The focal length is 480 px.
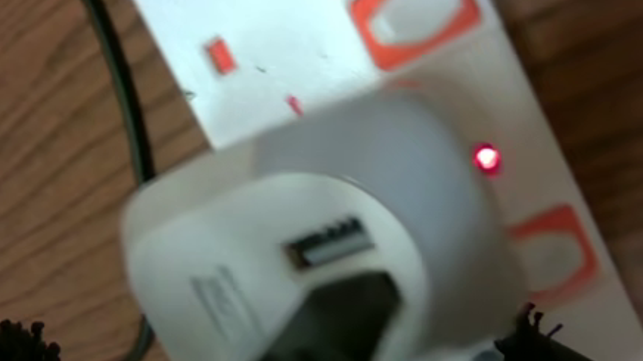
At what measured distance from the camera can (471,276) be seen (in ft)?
0.23

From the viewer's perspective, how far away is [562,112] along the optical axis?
0.11 meters

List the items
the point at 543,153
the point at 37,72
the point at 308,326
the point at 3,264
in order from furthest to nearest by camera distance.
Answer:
the point at 3,264 → the point at 37,72 → the point at 543,153 → the point at 308,326

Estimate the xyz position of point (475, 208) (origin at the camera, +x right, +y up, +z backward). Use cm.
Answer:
(2.1, -0.4, -7.0)

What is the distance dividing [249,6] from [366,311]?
6.6 cm

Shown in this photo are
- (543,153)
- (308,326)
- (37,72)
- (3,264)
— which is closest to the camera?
(308,326)

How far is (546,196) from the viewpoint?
9.8cm

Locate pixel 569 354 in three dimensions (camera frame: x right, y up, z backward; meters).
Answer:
(0.040, -0.028, -0.082)

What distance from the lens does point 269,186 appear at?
71 millimetres

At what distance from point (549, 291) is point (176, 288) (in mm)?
73

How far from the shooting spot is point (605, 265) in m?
0.10

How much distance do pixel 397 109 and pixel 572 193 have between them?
0.158ft

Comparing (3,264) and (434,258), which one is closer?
(434,258)

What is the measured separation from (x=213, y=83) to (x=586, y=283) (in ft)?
0.29

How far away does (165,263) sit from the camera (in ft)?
0.26

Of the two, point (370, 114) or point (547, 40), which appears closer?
point (370, 114)

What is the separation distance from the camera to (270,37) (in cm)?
9.8

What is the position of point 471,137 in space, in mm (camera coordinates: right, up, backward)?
(28, 8, -95)

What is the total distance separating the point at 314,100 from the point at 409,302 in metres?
0.05

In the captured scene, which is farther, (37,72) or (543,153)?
(37,72)

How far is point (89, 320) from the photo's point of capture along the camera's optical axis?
0.573 feet

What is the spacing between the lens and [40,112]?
0.503 ft
